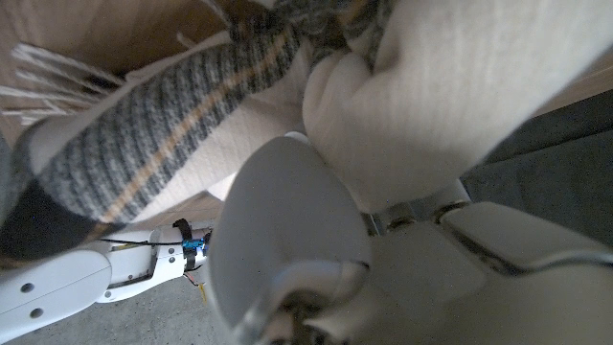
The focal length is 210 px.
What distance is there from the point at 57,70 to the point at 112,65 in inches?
1.15

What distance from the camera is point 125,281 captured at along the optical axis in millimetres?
296

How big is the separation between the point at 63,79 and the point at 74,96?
1.5cm

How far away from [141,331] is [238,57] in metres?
0.856

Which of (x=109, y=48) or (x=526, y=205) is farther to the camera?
(x=526, y=205)

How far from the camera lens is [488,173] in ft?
1.945

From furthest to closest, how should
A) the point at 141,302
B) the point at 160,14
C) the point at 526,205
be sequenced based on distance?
the point at 141,302 → the point at 526,205 → the point at 160,14

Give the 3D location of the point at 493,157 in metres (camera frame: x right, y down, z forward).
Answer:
(0.508, -0.064, 0.580)

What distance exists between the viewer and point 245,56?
101 mm

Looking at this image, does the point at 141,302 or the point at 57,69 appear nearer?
the point at 57,69

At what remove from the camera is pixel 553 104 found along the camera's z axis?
16.24 inches

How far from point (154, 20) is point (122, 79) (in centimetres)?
5.2

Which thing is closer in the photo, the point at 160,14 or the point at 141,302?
the point at 160,14

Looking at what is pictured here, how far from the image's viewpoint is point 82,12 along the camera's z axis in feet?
0.343

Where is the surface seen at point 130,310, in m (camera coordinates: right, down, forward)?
(-0.536, 0.356, 0.643)

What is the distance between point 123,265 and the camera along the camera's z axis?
294 mm

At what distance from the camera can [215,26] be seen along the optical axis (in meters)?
0.124

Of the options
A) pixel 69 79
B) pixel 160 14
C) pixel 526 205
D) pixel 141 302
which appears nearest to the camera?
pixel 160 14

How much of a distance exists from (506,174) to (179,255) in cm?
78.2

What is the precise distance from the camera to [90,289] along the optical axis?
0.255m

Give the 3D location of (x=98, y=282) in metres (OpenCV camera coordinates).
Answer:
(-0.259, 0.112, 0.263)

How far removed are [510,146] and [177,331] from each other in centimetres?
111.1

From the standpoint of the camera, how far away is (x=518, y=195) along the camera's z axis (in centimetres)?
55.9
